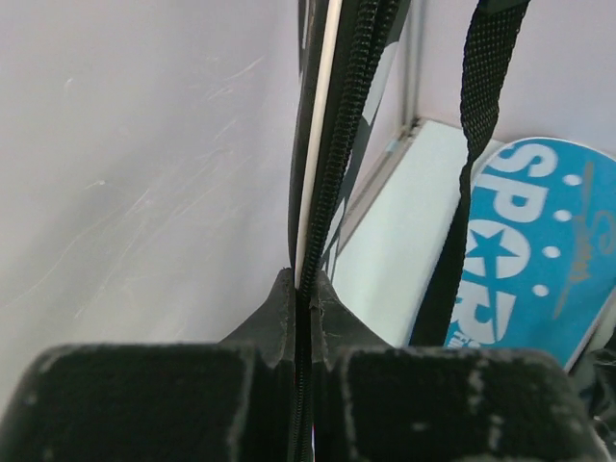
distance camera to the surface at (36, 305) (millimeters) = 279
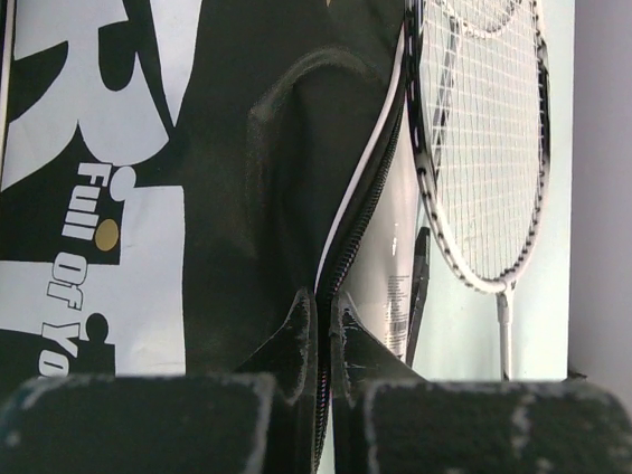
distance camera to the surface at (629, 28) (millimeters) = 623
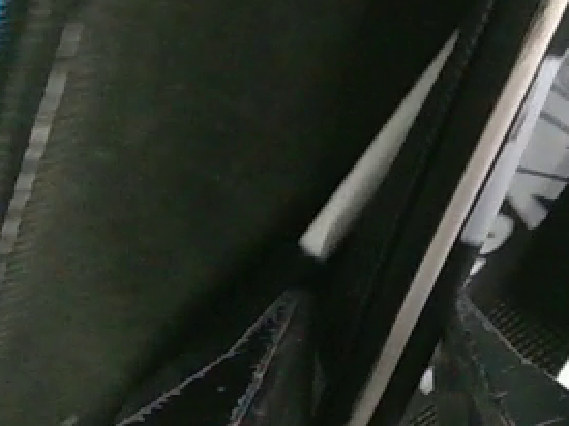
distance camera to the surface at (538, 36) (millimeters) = 125
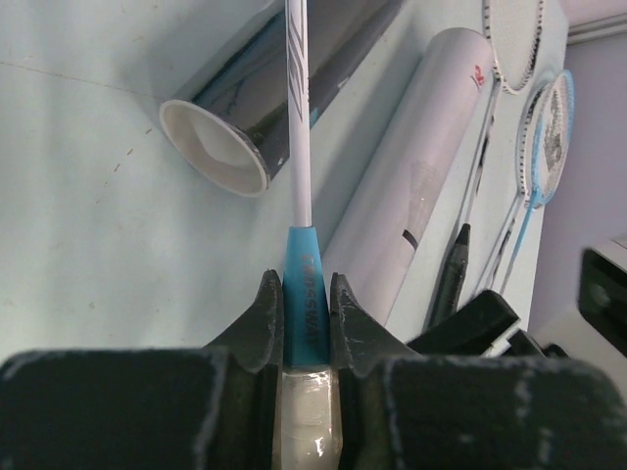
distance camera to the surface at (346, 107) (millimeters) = 311
